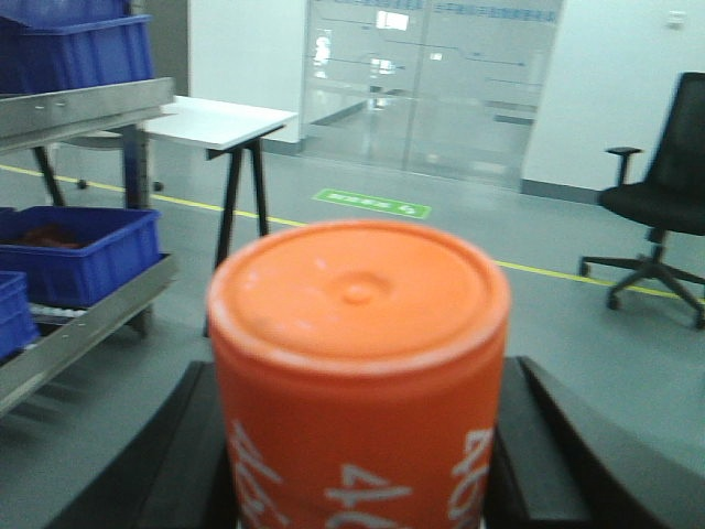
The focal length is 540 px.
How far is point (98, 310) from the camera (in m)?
1.460
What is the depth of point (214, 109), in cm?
228.7
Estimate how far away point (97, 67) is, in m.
1.312
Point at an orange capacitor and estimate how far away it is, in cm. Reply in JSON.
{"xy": [359, 364], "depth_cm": 6.7}
